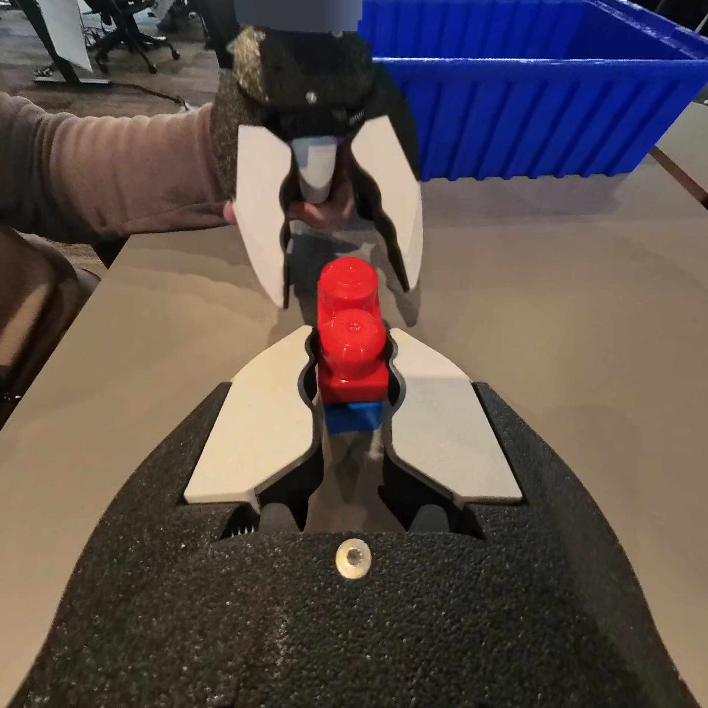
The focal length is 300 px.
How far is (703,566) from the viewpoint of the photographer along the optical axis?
14.9 cm

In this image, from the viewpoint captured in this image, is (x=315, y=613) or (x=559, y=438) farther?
(x=559, y=438)

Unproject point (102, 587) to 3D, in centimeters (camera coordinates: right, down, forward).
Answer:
(-4.1, 3.8, 4.8)

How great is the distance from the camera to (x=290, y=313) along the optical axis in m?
0.229

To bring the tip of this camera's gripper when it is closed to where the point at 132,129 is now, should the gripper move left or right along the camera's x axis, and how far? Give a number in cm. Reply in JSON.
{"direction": "left", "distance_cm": 17.8}

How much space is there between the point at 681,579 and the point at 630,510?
0.032 meters

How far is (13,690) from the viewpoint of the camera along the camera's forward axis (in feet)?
0.394

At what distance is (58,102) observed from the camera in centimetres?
212.6

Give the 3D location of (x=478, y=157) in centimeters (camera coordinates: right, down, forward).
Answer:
(13.4, -21.2, 32.0)

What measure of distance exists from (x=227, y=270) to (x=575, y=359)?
27.9 cm

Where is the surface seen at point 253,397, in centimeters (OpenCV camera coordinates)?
(-3.0, 1.3, 8.7)

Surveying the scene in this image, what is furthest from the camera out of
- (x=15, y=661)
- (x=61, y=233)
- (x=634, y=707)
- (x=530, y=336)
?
(x=61, y=233)

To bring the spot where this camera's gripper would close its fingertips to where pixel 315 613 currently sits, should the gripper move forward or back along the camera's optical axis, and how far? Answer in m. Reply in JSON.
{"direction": "back", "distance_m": 0.100}

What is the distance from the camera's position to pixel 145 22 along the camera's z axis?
10.019 feet

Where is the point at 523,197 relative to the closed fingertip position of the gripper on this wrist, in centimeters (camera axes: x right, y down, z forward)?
(18.4, -16.0, 17.9)

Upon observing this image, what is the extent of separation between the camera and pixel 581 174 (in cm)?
34.8

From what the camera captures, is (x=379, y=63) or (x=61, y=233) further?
(x=61, y=233)

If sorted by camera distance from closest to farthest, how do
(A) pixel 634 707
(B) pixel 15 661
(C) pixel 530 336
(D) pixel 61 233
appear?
1. (A) pixel 634 707
2. (B) pixel 15 661
3. (C) pixel 530 336
4. (D) pixel 61 233

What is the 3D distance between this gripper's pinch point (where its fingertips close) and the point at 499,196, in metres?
0.288

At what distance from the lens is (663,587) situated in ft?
0.473

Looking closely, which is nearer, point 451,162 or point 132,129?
point 132,129

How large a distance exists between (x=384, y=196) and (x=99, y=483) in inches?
8.57

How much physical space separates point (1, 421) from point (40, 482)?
0.229 ft

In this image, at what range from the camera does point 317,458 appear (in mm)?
73

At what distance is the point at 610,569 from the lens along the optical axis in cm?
5.1

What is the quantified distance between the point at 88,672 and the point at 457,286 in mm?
262

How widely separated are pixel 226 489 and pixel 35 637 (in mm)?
160
